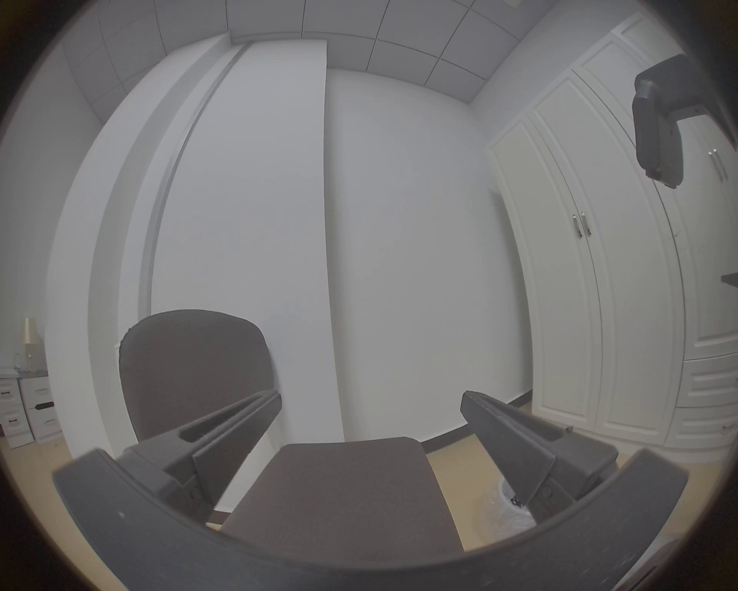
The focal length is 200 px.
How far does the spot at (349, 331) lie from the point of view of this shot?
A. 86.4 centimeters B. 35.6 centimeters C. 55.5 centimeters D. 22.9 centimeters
A.
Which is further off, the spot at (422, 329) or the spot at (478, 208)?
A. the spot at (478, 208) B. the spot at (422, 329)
A.
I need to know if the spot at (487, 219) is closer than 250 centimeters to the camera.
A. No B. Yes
B.
